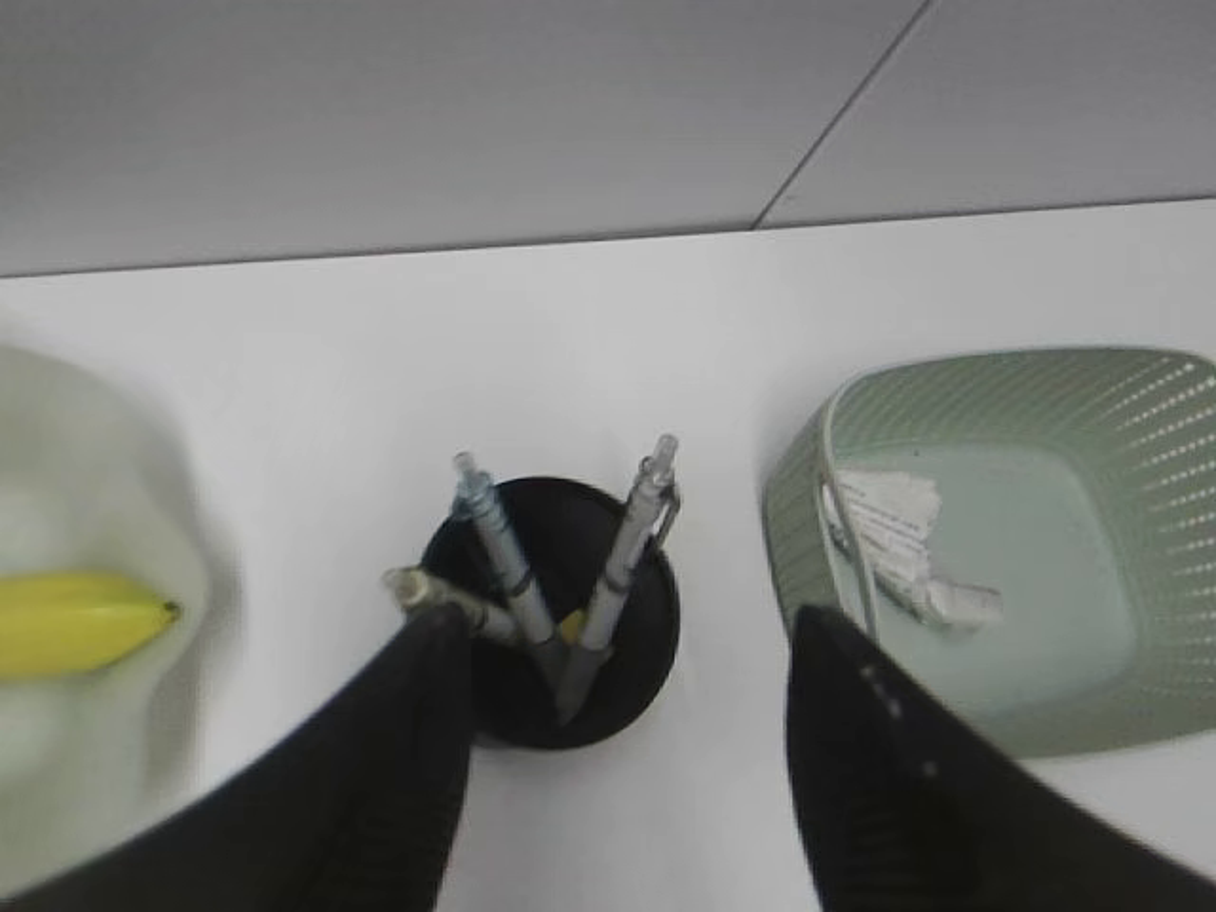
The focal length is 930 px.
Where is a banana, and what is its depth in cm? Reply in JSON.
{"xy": [65, 622], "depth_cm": 29.7}
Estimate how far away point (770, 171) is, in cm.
41.1
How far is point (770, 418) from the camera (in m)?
0.443
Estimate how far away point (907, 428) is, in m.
0.426
